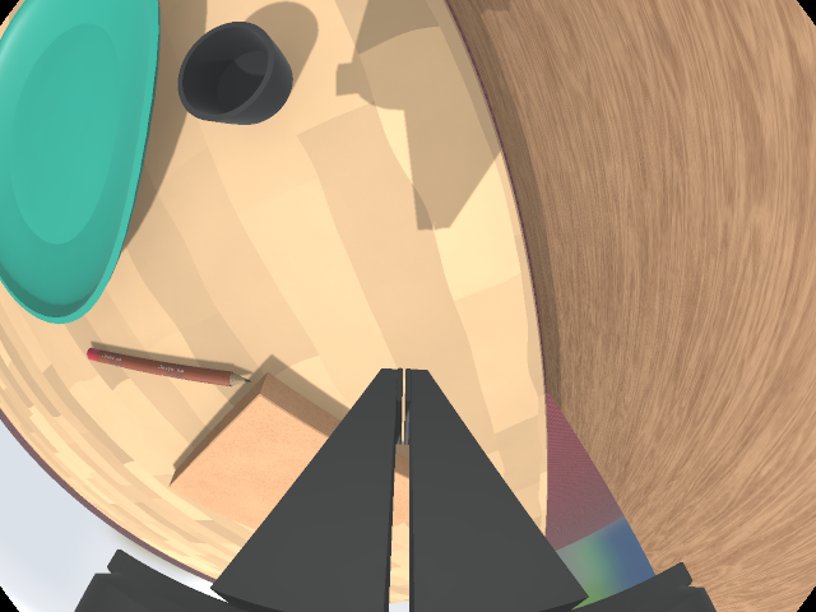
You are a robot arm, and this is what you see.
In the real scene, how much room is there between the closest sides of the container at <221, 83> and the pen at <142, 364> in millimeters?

139 mm

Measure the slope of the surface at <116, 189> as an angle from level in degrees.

24°

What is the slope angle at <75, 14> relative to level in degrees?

21°

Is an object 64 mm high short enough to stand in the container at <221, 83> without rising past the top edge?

no

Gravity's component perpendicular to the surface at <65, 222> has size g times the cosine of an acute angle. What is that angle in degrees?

0°

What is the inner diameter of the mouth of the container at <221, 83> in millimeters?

36 mm

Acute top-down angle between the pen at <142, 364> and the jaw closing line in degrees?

6°

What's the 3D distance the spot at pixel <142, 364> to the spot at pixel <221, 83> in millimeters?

177 mm

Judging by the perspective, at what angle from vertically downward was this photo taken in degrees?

28°

